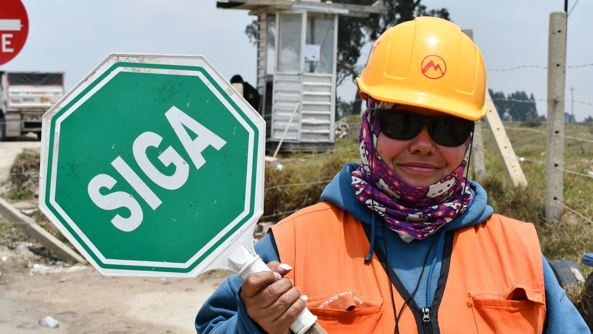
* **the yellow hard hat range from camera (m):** 1.44
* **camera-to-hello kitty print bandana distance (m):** 1.46
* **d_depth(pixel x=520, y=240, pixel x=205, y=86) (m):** 0.24
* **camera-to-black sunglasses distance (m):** 1.42
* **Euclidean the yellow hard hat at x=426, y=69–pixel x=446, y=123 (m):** 0.10
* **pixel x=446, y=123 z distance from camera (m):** 1.43
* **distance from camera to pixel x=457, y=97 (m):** 1.44
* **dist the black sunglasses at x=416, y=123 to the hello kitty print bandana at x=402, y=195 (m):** 0.14
